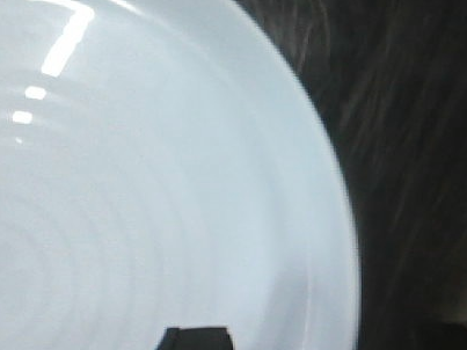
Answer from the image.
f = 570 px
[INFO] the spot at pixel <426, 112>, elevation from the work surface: 0.0 cm.
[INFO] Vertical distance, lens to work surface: 15.1 cm.
